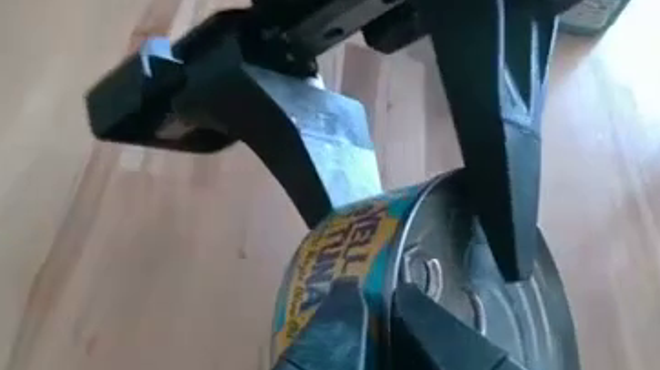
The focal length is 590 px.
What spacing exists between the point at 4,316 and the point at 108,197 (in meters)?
0.054

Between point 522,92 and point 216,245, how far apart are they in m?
0.126

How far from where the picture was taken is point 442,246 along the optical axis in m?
0.123

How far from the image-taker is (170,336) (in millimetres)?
192

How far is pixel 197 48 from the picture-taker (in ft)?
0.531

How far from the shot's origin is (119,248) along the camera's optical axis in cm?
20.5

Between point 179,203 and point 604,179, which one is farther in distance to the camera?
point 604,179

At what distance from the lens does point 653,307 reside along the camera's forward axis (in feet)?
0.813

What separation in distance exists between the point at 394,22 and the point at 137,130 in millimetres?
83

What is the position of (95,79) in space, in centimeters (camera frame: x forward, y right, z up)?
(24.6, -9.7, 4.4)

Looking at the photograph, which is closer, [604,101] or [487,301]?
[487,301]

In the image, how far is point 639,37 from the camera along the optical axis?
36.7 centimetres

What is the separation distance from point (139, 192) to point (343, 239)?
0.416 ft

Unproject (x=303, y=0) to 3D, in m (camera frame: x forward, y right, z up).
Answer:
(0.159, -0.007, 0.049)

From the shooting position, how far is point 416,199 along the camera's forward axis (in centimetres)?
11.7

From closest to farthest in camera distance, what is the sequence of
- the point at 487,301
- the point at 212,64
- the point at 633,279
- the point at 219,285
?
the point at 487,301 → the point at 212,64 → the point at 219,285 → the point at 633,279

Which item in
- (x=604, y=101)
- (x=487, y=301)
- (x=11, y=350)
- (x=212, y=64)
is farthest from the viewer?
(x=604, y=101)

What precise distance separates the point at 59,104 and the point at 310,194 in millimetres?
136

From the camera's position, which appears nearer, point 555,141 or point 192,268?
point 192,268

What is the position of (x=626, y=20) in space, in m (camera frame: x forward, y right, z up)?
(0.374, 0.185, 0.102)

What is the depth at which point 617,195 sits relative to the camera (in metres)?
0.281

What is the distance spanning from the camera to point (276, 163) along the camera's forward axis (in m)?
0.157

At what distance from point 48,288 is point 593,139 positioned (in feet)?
0.845
